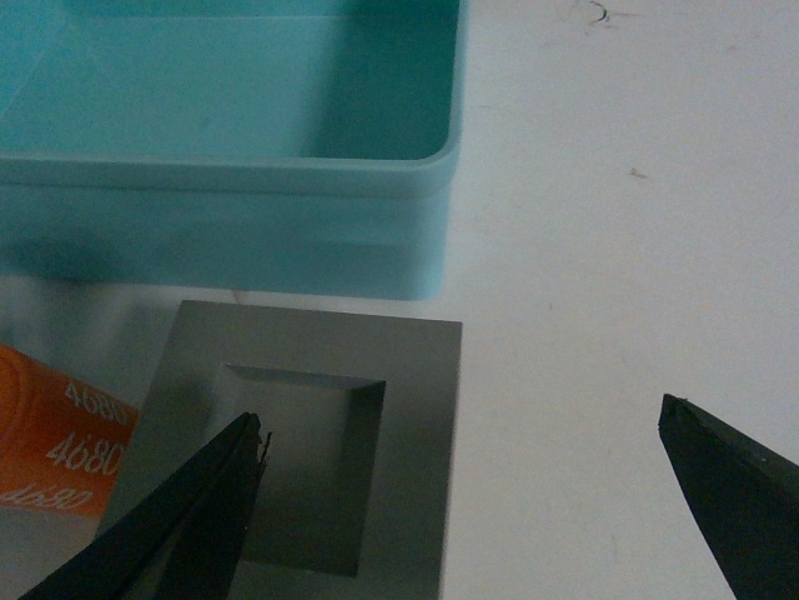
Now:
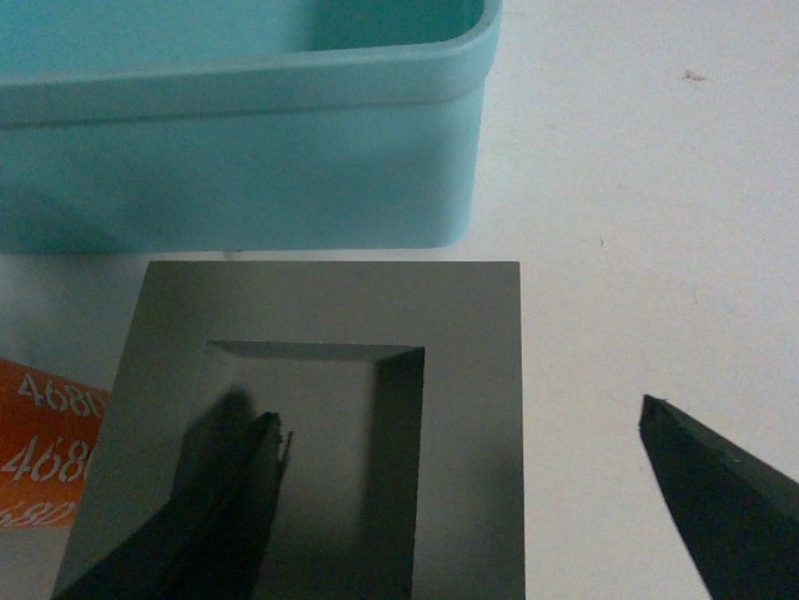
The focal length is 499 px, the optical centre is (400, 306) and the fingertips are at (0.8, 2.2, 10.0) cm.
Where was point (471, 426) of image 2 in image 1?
[415, 444]
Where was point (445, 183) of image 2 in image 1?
[417, 253]
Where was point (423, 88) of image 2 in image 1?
[401, 189]
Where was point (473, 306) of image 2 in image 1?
[422, 353]
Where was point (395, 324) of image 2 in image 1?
[364, 362]
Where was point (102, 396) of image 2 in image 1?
[124, 406]
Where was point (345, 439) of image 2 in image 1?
[321, 447]
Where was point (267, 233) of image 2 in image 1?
[270, 277]
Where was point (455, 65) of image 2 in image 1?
[424, 176]
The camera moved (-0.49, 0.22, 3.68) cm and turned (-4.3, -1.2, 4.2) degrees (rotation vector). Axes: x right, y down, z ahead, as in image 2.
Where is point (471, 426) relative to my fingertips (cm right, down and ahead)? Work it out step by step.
Match in image 1: (415, 444)
Lens distortion: small
Corrected for the turn = (415, 444) rotated by (4.3, 1.2, -4.2) degrees = (434, 403)
Parallax in x = 434 − 471 = -37 px
Pixels from centre = 434 − 400 = 34 px
Depth = (focal length × move right − pixels from centre × move ahead) ÷ parallax = (499 × (-0.49) − 34 × 3.68) ÷ (-37) = (-244.51 − 125.12) ÷ (-37) = -369.63 ÷ (-37) = 10.0 cm
Right of the camera = (x − centre x) × depth ÷ focal length = (471 − 400) × 10.0 ÷ 499 = 1.4 cm
Down from the camera = (y − centre y) × depth ÷ focal length = (426 − 306) × 10.0 ÷ 499 = 2.4 cm
Offset = (right, down, depth) − fingertips = (1.4, 2.4, 10.0) − (0.8, 2.2, 10.0) = (0.6, 0.2, 0.0) cm
Between the fingers? yes
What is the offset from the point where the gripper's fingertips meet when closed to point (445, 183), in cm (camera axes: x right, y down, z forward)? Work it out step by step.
Match in image 1: (417, 253)
Lens distortion: small
Corrected for the turn = (417, 253) rotated by (4.3, 1.2, -4.2) degrees = (422, 213)
Parallax in y = 213 − 183 = 30 px
Pixels from centre = 213 − 306 = -93 px
Depth = (focal length × move down − pixels from centre × move ahead) ÷ parallax = (499 × 0.22 − (-93) × 3.68) ÷ 30 = (109.78 − (-342.24)) ÷ 30 = 452.02 ÷ 30 = 15.1 cm
Right of the camera = (x − centre x) × depth ÷ focal length = (445 − 400) × 15.1 ÷ 499 = 1.4 cm
Down from the camera = (y − centre y) × depth ÷ focal length = (183 − 306) × 15.1 ÷ 499 = -3.7 cm
Offset = (right, down, depth) − fingertips = (1.4, -3.7, 15.1) − (0.8, 2.2, 10.0) = (0.6, -5.9, 5.1) cm
Between the fingers? no
